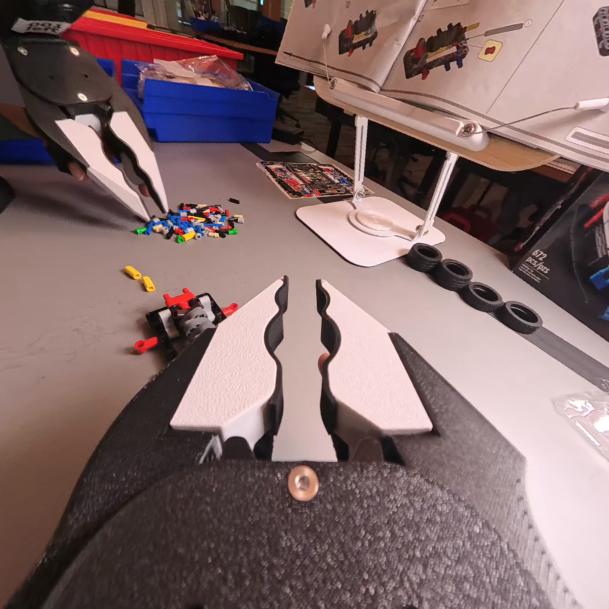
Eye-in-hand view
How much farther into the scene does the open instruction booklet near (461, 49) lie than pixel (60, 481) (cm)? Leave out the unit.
9.1
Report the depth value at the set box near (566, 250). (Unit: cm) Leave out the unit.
33.7
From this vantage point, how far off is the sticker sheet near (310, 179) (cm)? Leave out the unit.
52.8
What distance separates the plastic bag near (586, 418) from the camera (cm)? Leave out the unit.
22.6
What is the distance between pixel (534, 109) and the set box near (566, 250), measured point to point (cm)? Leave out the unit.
21.9
